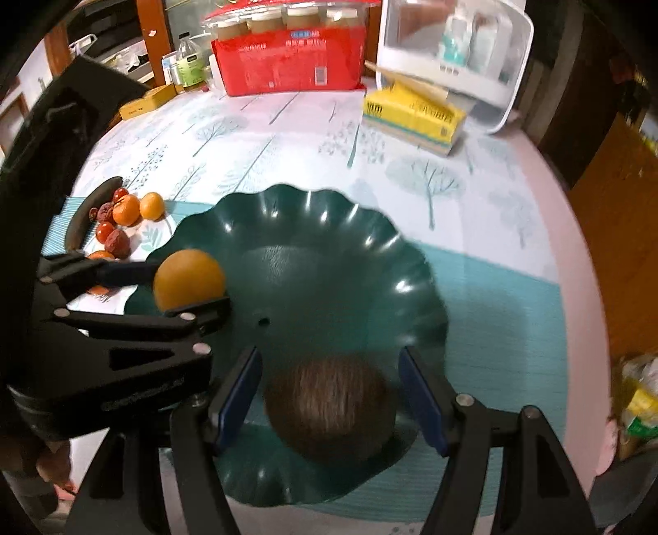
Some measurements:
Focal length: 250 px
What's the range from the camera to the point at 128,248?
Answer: 0.207 metres.
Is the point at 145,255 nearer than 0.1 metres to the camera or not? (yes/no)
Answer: No.
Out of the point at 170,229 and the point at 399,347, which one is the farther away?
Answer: The point at 170,229.
